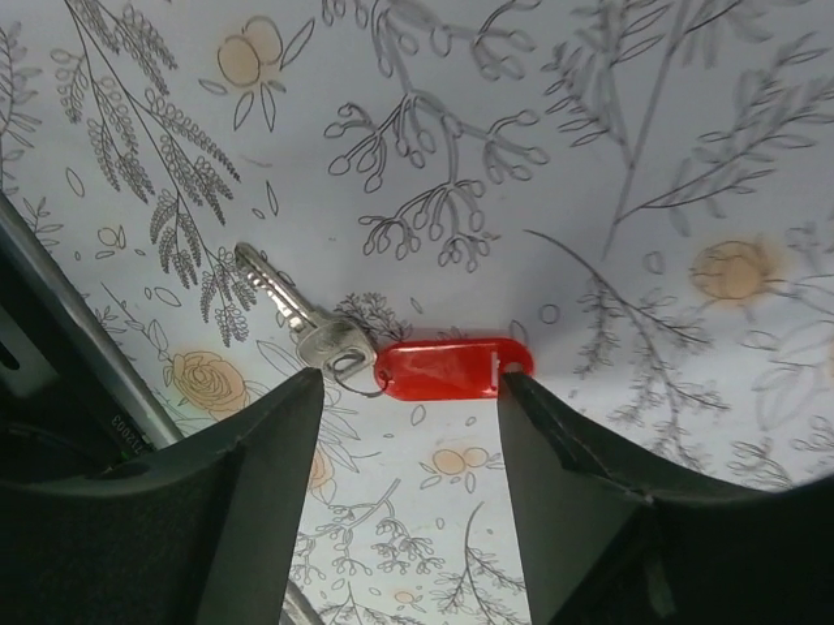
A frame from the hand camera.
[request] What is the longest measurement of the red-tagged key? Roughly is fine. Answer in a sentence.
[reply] My estimate is 5 centimeters.
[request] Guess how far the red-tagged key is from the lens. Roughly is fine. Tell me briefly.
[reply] 15 centimeters.
